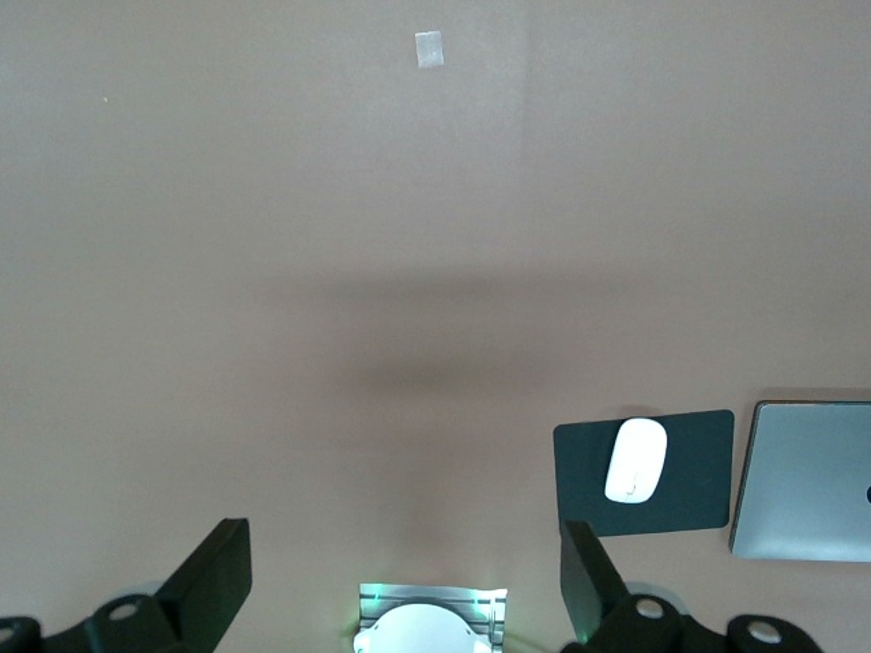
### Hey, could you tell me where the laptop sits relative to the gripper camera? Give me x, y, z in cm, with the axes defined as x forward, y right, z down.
(61.1, 42.9, 17.7)

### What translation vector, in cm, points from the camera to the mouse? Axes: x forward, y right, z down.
(59.6, 23.0, 12.0)

